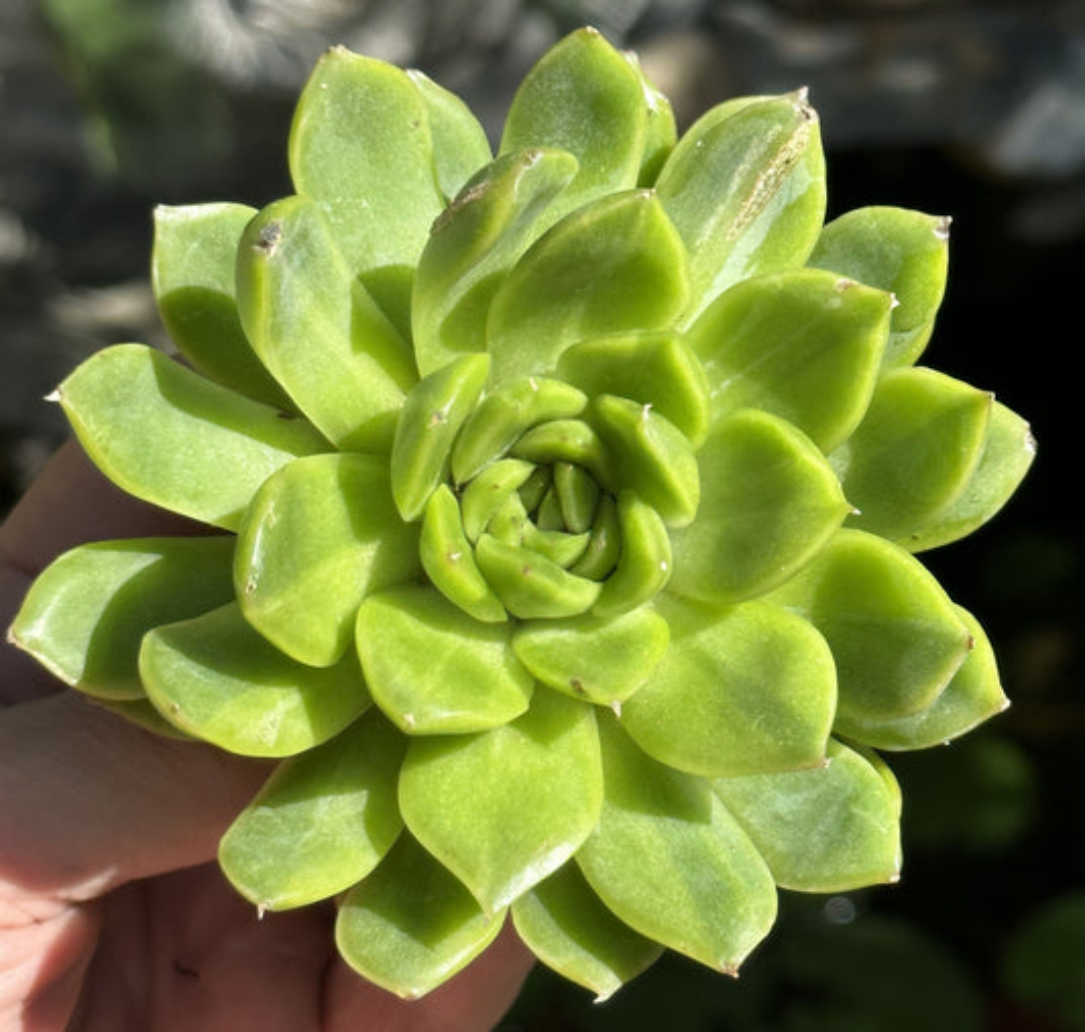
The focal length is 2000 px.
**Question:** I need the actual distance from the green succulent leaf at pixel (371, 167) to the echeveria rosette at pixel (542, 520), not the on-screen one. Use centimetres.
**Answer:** Approximately 4 cm

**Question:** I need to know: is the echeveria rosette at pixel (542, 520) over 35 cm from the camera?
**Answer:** No

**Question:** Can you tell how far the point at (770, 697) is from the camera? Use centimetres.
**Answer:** Approximately 19 cm

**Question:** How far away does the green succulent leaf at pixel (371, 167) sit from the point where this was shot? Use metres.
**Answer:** Approximately 0.20 m

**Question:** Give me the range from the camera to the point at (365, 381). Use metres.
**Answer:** Approximately 0.19 m

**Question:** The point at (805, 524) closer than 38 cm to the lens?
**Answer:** Yes

